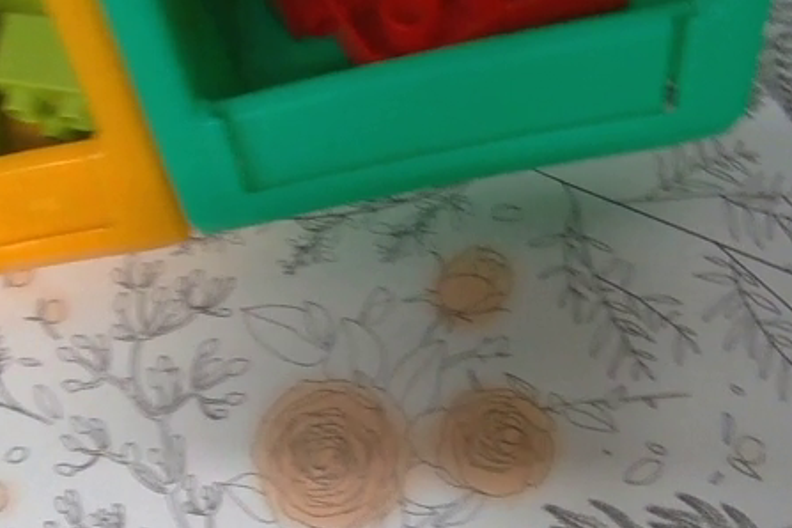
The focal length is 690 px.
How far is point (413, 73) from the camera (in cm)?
13.7
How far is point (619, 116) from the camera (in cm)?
13.9
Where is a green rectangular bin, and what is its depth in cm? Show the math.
Position in the image: (270, 130)
Endpoints: (128, 69), (753, 69)
Size in pixels = 753 − 128 = 625 px
Physical size ≈ 12.0 cm
Distance = focal length × physical size ÷ size in pixels = 690 × 12.0 ÷ 625 = 13.2 cm
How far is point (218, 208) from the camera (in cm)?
15.2
